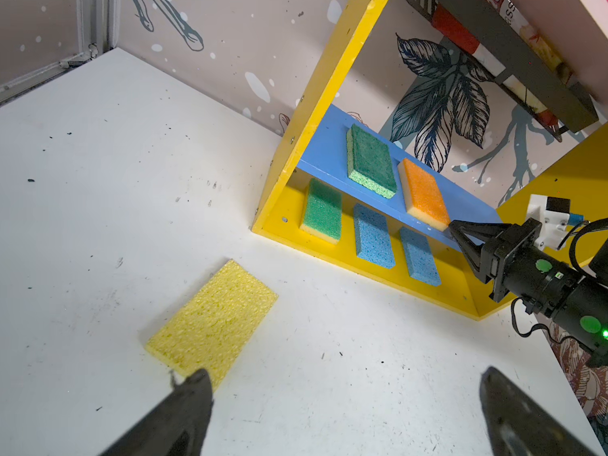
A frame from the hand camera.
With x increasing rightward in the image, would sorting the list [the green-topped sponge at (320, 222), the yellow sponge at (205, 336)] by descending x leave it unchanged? yes
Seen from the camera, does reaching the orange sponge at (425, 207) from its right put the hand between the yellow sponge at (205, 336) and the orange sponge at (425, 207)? no
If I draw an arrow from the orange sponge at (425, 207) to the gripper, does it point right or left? left
